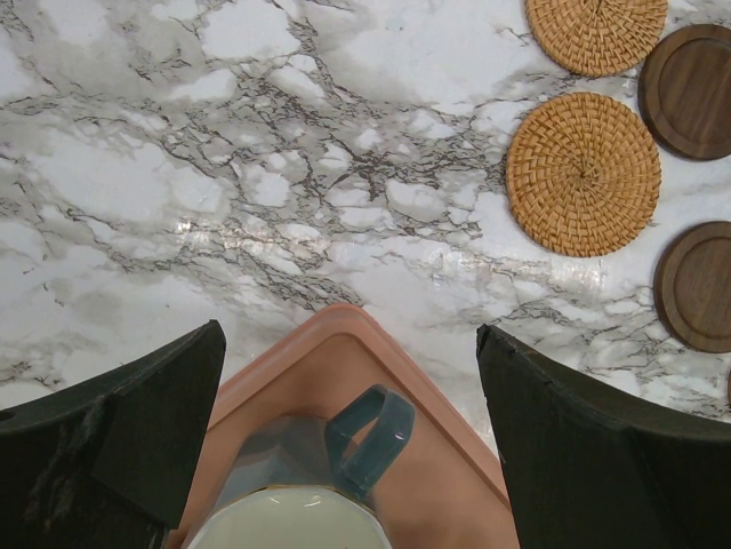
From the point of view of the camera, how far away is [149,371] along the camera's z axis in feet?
0.338

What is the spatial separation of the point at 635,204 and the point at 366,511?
261 millimetres

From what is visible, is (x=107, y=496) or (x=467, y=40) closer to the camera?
(x=107, y=496)

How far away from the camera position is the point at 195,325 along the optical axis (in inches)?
10.83

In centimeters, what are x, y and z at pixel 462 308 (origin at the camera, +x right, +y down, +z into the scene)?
(6.1, 1.8, 29.0)

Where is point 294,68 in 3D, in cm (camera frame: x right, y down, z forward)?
(-4.6, -13.2, 27.7)

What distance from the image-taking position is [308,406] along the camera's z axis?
0.876ft

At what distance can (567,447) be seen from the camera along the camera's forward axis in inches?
3.33

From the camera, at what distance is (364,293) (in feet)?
0.933

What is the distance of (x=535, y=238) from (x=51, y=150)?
0.303m

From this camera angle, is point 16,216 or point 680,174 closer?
point 16,216

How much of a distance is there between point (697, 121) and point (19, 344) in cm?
45.5

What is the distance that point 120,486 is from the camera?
8.9 cm

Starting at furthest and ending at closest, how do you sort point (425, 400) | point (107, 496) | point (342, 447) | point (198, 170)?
1. point (198, 170)
2. point (425, 400)
3. point (342, 447)
4. point (107, 496)

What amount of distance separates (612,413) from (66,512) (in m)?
0.094

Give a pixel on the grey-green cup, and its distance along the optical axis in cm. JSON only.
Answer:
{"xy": [286, 498], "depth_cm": 15.5}

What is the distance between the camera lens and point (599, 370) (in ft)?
0.984

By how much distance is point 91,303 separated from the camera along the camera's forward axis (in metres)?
0.269
